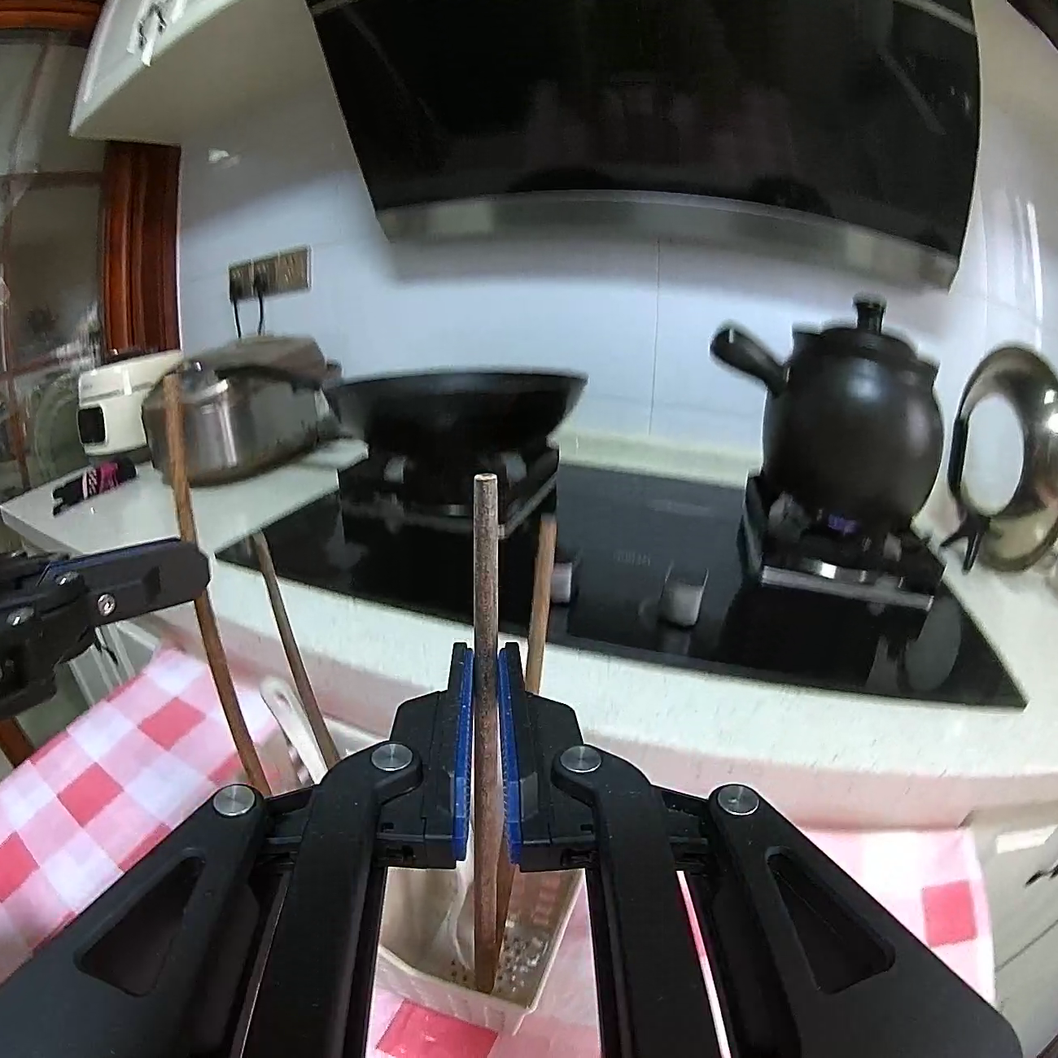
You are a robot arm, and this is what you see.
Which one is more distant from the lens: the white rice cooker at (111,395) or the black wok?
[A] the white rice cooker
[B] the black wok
A
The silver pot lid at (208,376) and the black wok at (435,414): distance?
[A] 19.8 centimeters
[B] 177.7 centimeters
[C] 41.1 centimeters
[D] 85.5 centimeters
C
